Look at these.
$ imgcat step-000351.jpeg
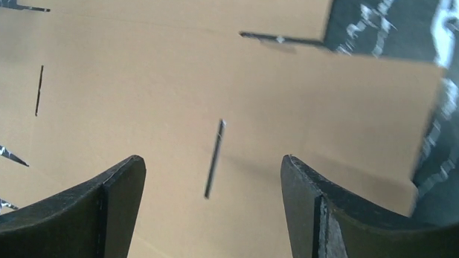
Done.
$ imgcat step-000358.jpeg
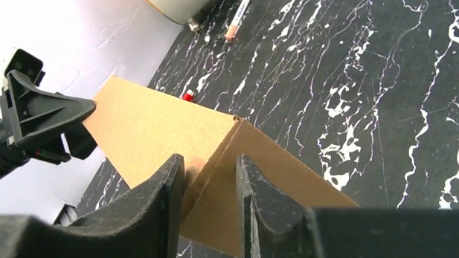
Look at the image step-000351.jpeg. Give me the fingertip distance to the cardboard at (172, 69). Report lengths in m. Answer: 0.131
